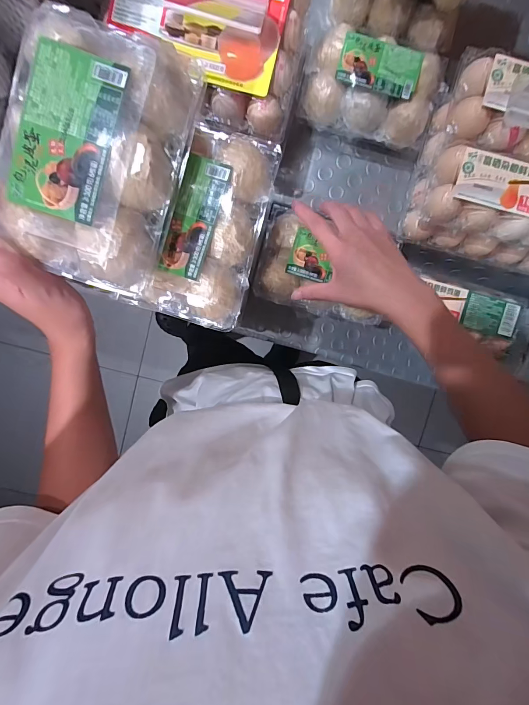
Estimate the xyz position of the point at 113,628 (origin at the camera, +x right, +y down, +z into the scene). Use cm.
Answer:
(-7.1, 13.0, 16.1)

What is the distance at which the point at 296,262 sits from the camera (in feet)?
1.393

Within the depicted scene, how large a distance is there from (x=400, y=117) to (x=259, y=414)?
1.358ft

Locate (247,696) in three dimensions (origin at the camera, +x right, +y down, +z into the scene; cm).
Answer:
(-0.7, 13.9, 13.8)

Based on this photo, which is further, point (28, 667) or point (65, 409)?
point (65, 409)

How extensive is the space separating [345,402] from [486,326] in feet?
0.810

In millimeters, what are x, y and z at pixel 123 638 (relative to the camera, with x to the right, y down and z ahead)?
(-65, 132, 157)

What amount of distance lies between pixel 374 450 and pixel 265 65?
414mm

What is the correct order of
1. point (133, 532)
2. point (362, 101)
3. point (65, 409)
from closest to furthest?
1. point (133, 532)
2. point (65, 409)
3. point (362, 101)

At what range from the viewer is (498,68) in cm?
37.2

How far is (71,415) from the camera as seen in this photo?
327mm

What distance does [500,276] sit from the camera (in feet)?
1.759

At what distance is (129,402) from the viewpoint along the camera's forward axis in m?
1.305

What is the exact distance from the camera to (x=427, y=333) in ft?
1.073

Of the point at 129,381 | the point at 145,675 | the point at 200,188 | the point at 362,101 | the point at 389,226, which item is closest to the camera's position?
the point at 145,675

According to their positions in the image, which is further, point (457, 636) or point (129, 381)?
point (129, 381)

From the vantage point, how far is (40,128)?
0.707ft

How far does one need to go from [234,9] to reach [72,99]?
0.897ft

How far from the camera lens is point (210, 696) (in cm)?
13.7

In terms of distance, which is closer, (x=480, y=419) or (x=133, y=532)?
(x=133, y=532)

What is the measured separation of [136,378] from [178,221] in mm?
1112

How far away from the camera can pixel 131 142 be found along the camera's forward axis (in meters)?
0.223

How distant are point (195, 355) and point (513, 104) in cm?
86.5
